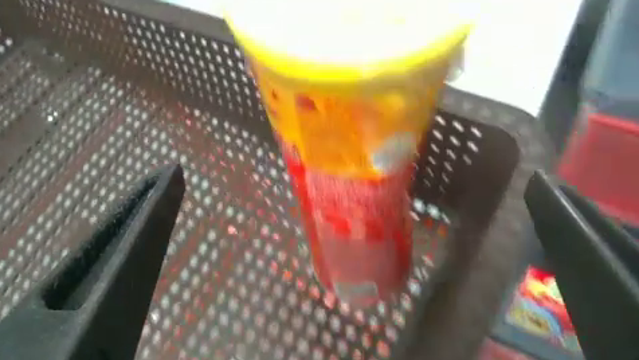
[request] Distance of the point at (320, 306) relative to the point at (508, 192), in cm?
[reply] The point at (508, 192) and the point at (320, 306) are 13.7cm apart.
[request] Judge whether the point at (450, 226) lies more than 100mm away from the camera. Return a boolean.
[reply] True
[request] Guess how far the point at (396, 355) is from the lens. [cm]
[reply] The distance between the lens and the point at (396, 355) is 26.2cm.
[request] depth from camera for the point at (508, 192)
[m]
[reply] The z-distance from the camera to the point at (508, 192) is 0.228m.
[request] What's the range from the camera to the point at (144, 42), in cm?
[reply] The point at (144, 42) is at a depth of 37.7cm.
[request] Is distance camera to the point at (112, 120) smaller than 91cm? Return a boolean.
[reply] True
